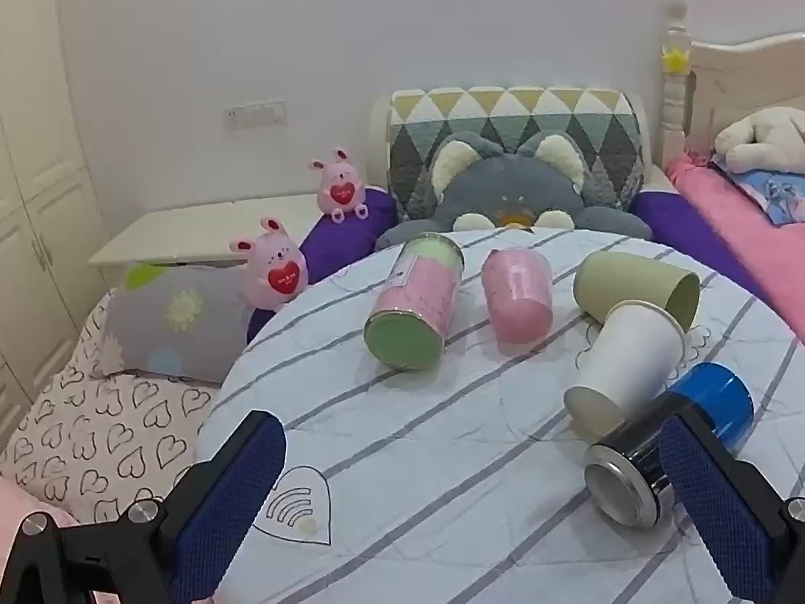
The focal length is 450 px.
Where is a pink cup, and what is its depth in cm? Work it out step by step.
Pixel: (517, 275)
Opposite edges: (516, 248), (518, 343)
Apparent span = √((518 − 516)² + (343 − 248)²) = 95 px
Physical span ≈ 8.5 cm
Distance = focal length × physical span ÷ apparent span = 450 × 8.5 ÷ 95 = 40.3 cm
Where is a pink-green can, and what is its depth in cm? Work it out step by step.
Pixel: (407, 325)
Opposite edges: (380, 292), (452, 310)
Apparent span = √((452 − 380)² + (310 − 292)²) = 74 px
Physical span ≈ 6.3 cm
Distance = focal length × physical span ÷ apparent span = 450 × 6.3 ÷ 74 = 38.3 cm
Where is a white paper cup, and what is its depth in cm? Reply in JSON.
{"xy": [636, 352], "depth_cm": 29.8}
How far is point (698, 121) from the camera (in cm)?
116.7
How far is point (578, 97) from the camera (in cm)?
111.7
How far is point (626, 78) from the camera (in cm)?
114.9
